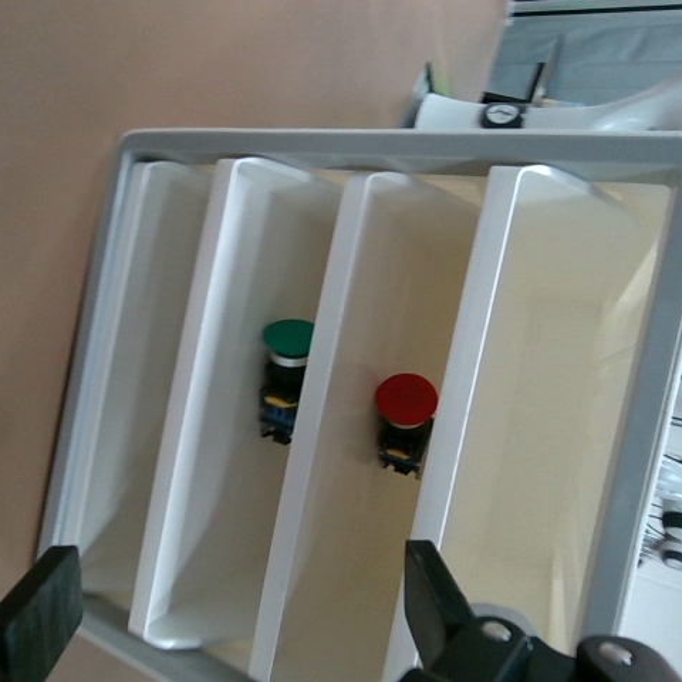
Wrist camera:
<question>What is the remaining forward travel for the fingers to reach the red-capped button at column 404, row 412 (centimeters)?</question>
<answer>17.8 centimeters</answer>
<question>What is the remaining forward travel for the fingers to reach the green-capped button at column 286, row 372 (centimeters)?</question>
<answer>17.9 centimeters</answer>
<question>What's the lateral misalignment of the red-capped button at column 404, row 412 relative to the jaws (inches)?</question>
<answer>right: 3.4 inches</answer>
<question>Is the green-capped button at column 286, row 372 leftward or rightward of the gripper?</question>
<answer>right</answer>
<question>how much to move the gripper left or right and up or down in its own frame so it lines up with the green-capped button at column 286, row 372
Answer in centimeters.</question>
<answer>right: 1.4 centimeters and up: 3.1 centimeters</answer>
